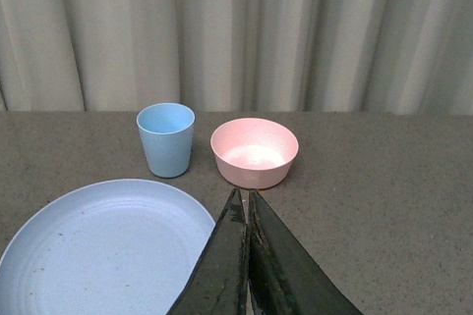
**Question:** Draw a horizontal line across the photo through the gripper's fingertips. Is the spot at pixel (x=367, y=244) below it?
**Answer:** Yes.

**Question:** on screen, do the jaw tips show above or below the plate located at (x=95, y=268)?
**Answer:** The jaw tips appear above the plate located at (x=95, y=268) in the image.

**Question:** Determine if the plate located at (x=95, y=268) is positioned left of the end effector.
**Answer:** Yes.

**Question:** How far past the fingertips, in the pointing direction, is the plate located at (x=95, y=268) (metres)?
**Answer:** The plate located at (x=95, y=268) is 0.194 metres ahead.

